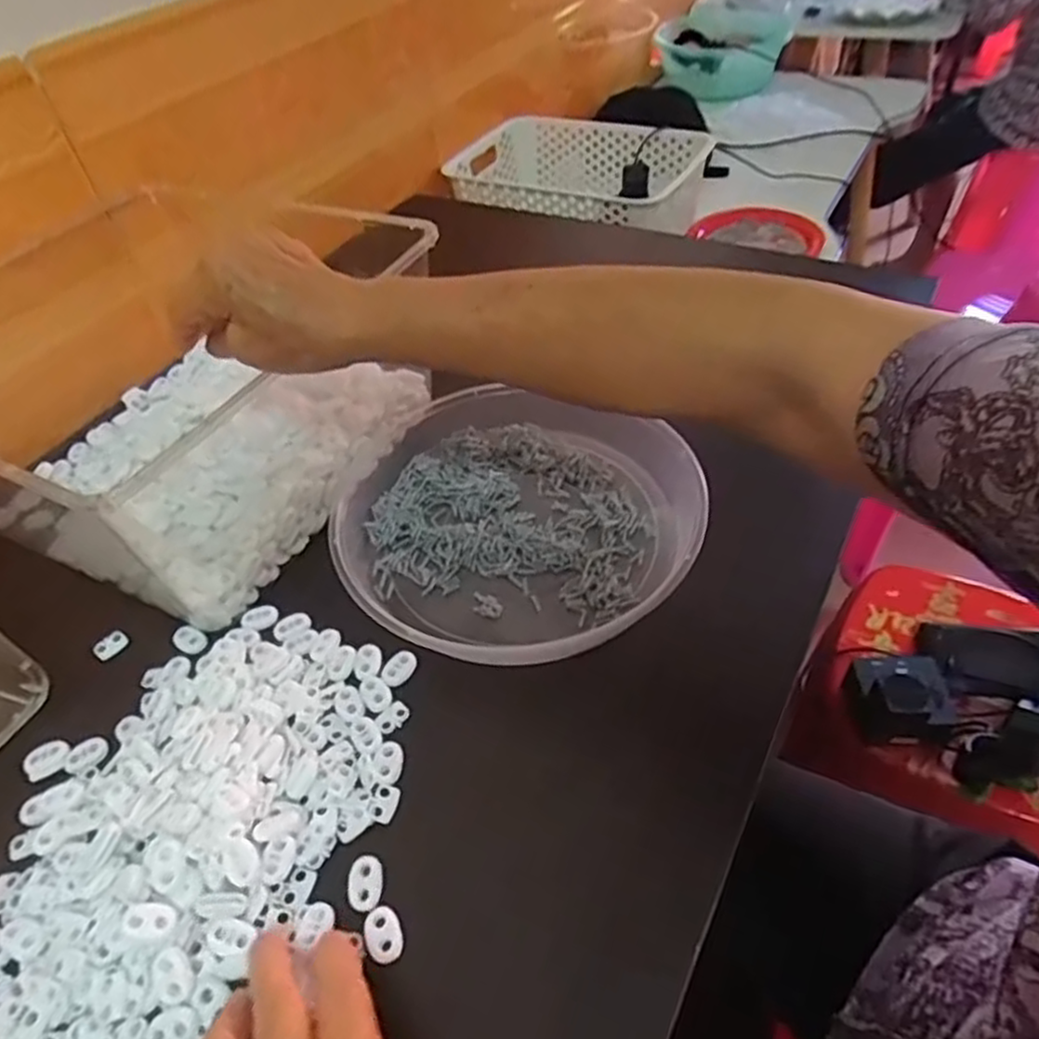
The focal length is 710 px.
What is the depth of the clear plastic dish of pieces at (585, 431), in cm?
47.8
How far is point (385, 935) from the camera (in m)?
0.319
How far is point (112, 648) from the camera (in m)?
0.443
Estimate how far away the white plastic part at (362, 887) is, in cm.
33.5
